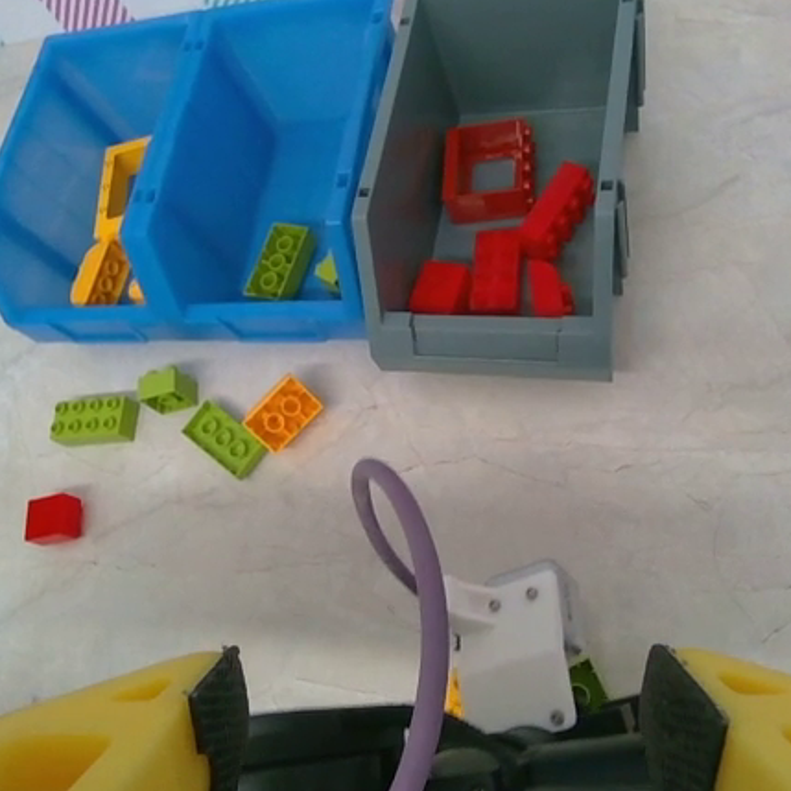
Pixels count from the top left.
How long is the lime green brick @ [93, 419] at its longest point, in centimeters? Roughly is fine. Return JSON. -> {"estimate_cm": 7}
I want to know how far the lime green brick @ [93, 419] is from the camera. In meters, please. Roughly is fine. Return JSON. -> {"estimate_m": 0.55}
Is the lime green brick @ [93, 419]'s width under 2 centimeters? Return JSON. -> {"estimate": false}
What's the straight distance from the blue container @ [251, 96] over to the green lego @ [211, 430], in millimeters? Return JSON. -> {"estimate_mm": 279}
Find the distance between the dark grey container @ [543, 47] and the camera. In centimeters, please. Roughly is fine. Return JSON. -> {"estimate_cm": 50}
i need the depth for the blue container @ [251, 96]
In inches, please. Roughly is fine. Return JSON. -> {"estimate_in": 23}
